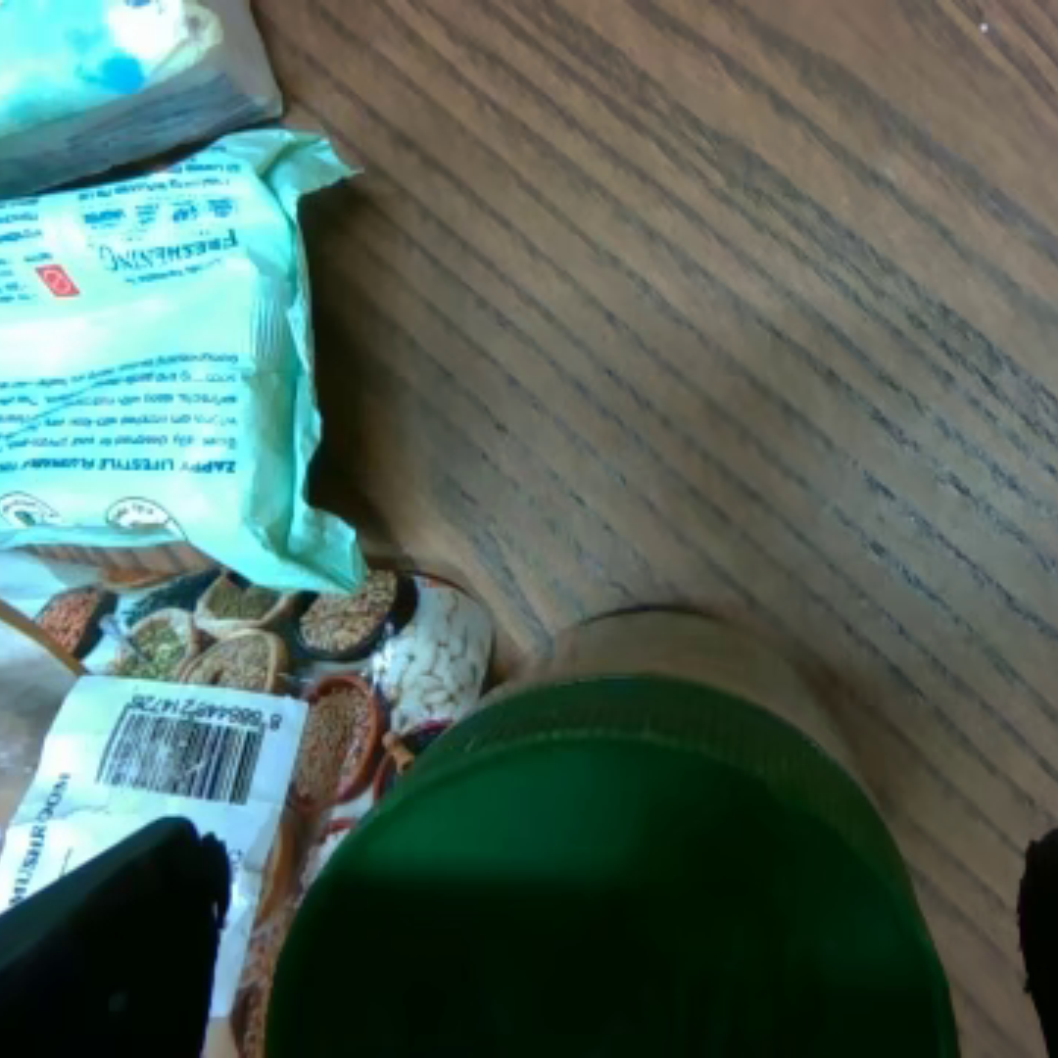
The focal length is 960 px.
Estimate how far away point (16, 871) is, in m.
0.143
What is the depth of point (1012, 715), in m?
0.166
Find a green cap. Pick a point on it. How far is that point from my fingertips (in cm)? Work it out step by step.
Where the fingertips would meet: pixel (639, 875), depth ≈ 9.5 cm
Green cap: pixel (612, 886), depth ≈ 9.0 cm
Forward = object depth - fingertip depth = 9.0 - 9.5 = -0.5 cm
Right of the fingertips ≈ -0.2 cm
Down from the fingertips ≈ -0.1 cm
Distance = √(forward² + right² + down²) = √((-0.5)² + (-0.2)² + (-0.1)²) = 0.5 cm
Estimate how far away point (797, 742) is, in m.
0.105
